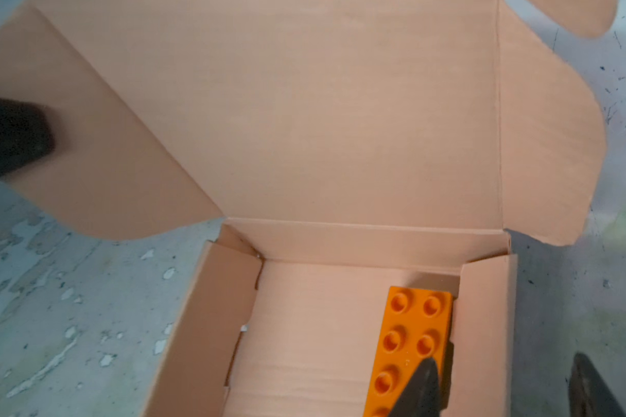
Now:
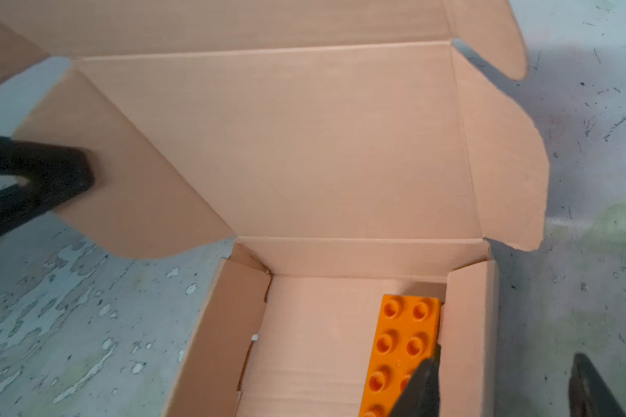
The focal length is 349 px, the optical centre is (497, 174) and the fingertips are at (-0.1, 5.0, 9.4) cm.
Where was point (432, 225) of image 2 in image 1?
[449, 213]
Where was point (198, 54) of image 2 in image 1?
out of view
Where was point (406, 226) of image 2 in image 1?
[421, 214]
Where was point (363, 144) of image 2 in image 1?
[381, 119]
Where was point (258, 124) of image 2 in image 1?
[256, 90]
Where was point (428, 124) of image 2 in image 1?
[461, 99]
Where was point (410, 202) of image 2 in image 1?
[429, 188]
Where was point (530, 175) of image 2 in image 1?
[578, 159]
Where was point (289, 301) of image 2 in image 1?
[283, 290]
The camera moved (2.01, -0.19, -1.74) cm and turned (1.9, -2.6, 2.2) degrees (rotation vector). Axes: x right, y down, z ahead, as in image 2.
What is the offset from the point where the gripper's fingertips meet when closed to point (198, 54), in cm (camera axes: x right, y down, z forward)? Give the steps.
Same point in image 1: out of view, so can't triangulate
Depth ~ 11.5 cm
Right of the camera ~ -9.9 cm
Down from the camera ~ -3.7 cm
From the fingertips = (right, down, depth) - fingertips = (-9.9, -3.7, 11.5) - (-0.1, 5.0, 9.4) = (-9.8, -8.7, 2.1) cm
Between the fingers? no
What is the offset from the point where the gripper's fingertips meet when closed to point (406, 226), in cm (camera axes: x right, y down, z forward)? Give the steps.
Same point in image 1: (421, 214)
Lens distortion: small
With the camera's turn undone = (421, 214) rotated by (-1.9, 2.6, -2.2) degrees = (439, 228)
Parallax in x = 439 - 406 = 33 px
Pixels from centre = 439 - 497 = -58 px
Depth = (focal length * move right - pixels from centre * move ahead) / parallax = (349 * 2.01 - (-58) * (-1.74)) / 33 = (701.49 - 100.92) / 33 = 600.57 / 33 = 18.2 cm
Right of the camera = (x - centre x) * depth / focal length = (406 - 497) * 18.2 / 349 = -4.7 cm
Down from the camera = (y - centre y) * depth / focal length = (226 - 174) * 18.2 / 349 = 2.7 cm
From the fingertips = (right, down, depth) - fingertips = (-4.7, 2.7, 18.2) - (-0.1, 5.0, 9.4) = (-4.6, -2.3, 8.8) cm
Between the fingers? no
